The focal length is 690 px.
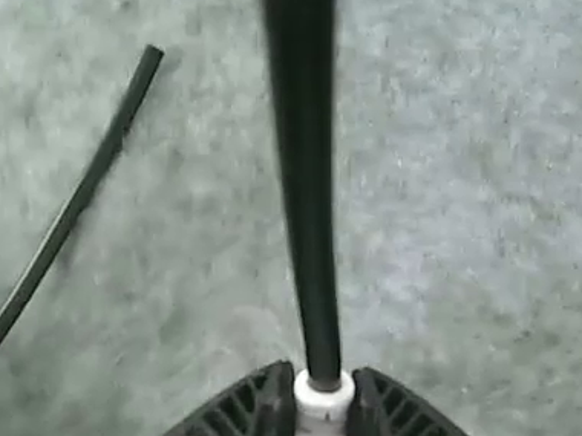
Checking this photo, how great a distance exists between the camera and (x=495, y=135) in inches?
7.92

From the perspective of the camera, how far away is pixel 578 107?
0.653 ft

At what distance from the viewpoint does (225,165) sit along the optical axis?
0.220 m

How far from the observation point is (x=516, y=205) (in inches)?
7.68

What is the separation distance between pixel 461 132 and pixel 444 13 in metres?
0.038

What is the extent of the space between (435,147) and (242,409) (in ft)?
0.376

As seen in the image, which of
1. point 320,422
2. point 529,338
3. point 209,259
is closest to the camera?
point 320,422

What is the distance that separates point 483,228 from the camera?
19.5 cm

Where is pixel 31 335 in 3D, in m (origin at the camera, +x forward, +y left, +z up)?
(0.224, 0.081, -0.037)

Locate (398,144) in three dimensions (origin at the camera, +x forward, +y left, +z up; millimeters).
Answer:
(206, -32, 22)

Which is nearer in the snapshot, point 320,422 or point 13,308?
point 320,422

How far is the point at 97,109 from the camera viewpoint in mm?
233

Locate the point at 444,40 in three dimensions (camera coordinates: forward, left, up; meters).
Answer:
(0.211, -0.046, 0.053)

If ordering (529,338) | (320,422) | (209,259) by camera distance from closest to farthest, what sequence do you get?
(320,422) < (529,338) < (209,259)

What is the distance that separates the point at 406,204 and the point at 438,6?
2.47 inches

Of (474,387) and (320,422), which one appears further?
(474,387)

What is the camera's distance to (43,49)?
24.1 centimetres

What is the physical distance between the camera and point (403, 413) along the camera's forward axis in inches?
4.48

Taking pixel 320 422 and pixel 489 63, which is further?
pixel 489 63

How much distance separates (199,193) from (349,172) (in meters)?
0.049

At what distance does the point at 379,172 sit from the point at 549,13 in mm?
70

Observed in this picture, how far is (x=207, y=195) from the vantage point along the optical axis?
22.1cm

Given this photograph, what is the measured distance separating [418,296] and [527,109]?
2.50 inches
